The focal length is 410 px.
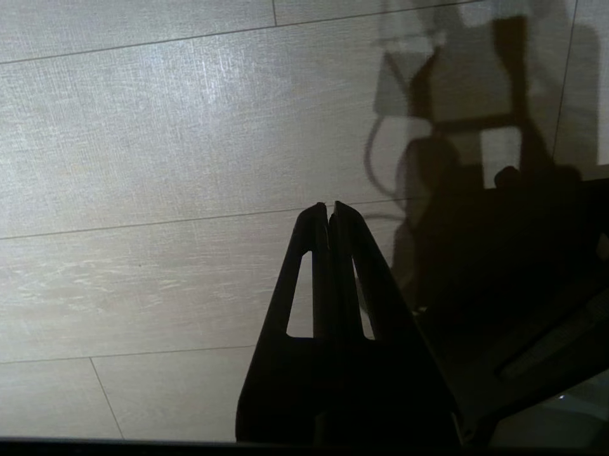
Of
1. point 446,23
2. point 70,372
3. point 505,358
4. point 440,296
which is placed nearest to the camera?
point 505,358

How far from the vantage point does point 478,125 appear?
445mm

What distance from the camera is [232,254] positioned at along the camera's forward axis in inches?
19.97

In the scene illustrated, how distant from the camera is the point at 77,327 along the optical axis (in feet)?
1.828

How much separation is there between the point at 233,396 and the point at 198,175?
33.8 centimetres

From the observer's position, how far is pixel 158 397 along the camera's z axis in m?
0.611

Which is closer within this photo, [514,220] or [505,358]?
[505,358]

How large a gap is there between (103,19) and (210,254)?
274 millimetres

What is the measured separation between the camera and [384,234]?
495 millimetres

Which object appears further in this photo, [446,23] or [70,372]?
[70,372]

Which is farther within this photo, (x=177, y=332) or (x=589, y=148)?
(x=177, y=332)

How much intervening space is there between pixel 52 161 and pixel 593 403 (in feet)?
1.815

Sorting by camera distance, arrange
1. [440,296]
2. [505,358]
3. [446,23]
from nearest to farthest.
[505,358], [446,23], [440,296]

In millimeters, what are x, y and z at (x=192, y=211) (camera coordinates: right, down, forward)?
(-132, -20, 485)

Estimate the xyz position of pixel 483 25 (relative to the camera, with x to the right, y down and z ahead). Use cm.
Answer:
(17.3, -19.7, 40.6)

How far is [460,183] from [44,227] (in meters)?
0.498

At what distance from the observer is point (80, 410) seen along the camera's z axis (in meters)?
0.628

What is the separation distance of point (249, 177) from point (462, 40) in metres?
0.259

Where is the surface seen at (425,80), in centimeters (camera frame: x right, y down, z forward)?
(12.3, -15.1, 42.7)

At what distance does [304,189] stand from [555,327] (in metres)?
0.274

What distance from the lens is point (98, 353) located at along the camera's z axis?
0.575 metres

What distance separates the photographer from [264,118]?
1.453 ft

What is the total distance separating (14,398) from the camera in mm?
620
